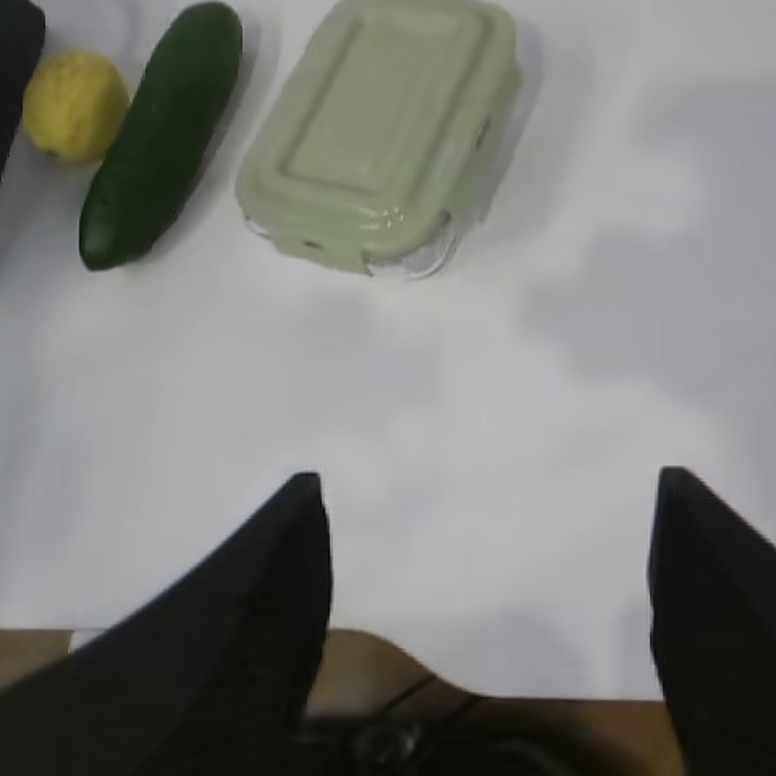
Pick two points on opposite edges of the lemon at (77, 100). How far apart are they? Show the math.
Actual span: about 6.3 cm
Opposite edges: (49, 153), (102, 55)
Span in pixels = sqrt((102 - 49)^2 + (153 - 55)^2) = 111 px
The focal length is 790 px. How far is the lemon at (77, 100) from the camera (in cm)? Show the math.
Depth = focal length * actual span / span in pixels = 790 * 6.3 / 111 = 44.8 cm
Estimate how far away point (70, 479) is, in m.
0.39
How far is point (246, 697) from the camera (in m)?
0.08
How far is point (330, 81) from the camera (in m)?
0.37
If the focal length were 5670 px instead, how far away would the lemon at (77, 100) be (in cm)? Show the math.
Depth = focal length * actual span / span in pixels = 5670 * 6.3 / 111 = 321.8 cm
